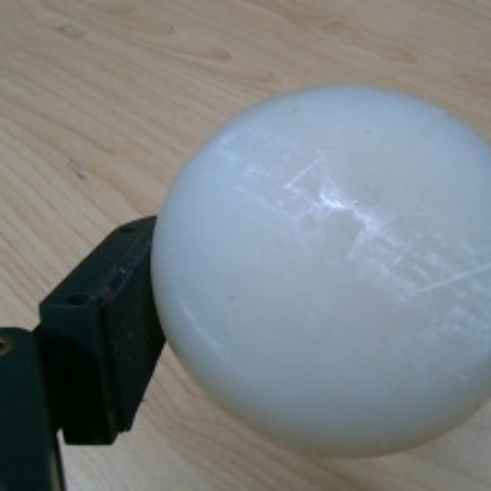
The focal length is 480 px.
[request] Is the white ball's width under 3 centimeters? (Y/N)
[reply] N
